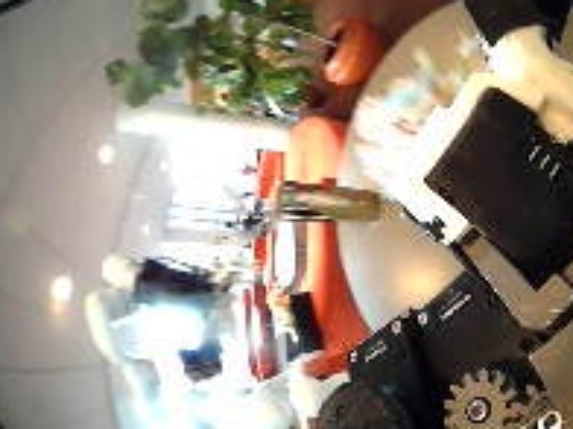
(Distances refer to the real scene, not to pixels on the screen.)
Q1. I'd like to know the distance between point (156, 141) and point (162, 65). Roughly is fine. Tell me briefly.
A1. Close to 367 cm.

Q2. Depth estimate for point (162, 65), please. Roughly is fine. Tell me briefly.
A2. 124 cm.

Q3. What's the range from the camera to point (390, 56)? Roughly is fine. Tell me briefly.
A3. The camera is 51 cm from point (390, 56).

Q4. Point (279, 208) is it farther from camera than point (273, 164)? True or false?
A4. false

